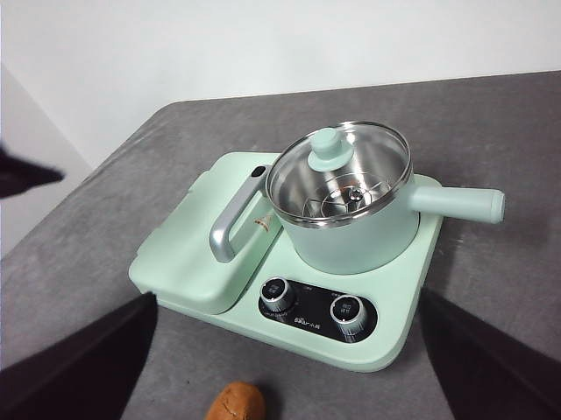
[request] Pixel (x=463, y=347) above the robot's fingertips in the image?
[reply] no
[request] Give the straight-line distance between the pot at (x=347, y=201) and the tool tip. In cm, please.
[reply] 30.7 centimetres
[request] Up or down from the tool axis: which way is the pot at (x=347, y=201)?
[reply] down
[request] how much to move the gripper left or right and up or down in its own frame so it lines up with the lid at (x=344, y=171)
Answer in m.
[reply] right 0.059 metres, then down 0.041 metres
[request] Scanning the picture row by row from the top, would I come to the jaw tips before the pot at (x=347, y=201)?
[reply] no
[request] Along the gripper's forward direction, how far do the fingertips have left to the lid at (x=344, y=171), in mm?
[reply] 298 millimetres
